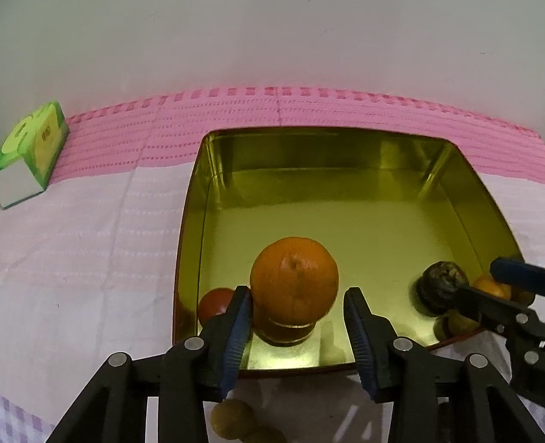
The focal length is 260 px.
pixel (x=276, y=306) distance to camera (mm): 95
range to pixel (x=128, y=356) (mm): 70
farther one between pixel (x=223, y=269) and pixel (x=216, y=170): pixel (x=216, y=170)
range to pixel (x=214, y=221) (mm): 208
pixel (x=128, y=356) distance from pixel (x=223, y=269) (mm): 114
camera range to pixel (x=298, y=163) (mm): 239
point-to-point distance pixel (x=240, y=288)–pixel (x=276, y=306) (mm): 23
